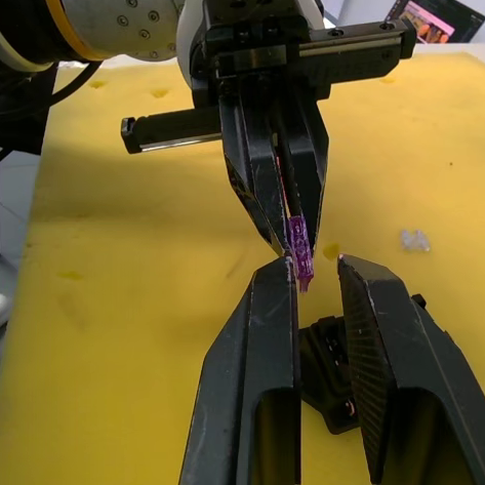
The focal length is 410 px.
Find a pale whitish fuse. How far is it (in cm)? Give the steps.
Position in the image: (414, 240)
Edges: (400, 240), (429, 240)
Size in pixels = 429 − 400 = 29 px
Real size ≈ 2.1 cm
Distance from the camera = focal length × real size ÷ size in pixels = 410 × 2.1 ÷ 29 = 29.7 cm
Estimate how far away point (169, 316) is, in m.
0.215
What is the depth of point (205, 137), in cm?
17.3
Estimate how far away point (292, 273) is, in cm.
8.6
